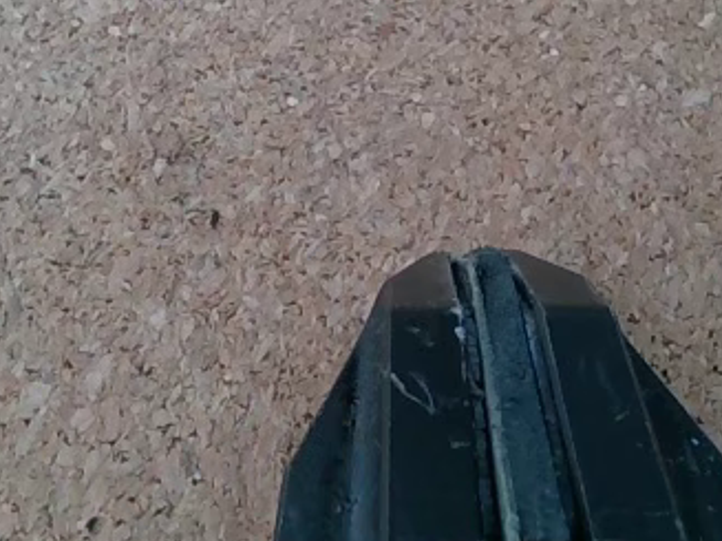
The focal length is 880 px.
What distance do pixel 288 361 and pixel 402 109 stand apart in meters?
0.038

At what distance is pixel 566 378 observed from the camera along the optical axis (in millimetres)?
69

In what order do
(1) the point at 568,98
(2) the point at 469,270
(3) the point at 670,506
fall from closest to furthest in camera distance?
(3) the point at 670,506, (2) the point at 469,270, (1) the point at 568,98

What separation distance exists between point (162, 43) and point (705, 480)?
0.314 feet

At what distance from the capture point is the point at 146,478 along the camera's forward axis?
0.101m

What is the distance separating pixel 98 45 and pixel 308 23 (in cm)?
3.1

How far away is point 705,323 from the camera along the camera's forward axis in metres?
0.103

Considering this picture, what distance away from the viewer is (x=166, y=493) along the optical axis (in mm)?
100

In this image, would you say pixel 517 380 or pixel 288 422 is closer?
pixel 517 380

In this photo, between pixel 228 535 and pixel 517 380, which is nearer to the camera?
pixel 517 380

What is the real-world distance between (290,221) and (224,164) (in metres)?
0.013

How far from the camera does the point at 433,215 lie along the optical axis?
0.111 metres

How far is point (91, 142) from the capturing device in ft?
0.395

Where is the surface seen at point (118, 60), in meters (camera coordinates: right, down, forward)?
(-0.035, -0.030, 0.126)

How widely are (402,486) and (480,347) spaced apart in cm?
1.9

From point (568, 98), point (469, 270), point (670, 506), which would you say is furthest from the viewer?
point (568, 98)

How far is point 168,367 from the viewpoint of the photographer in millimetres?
106

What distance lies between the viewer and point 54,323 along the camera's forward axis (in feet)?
0.361

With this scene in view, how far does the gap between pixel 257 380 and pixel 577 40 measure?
0.064 metres

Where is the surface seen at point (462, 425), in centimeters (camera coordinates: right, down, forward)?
(0.8, 1.2, 6.7)

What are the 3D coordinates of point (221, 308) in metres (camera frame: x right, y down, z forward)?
(-0.017, 0.005, 0.109)

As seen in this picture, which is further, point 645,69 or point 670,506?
point 645,69

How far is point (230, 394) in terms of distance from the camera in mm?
104
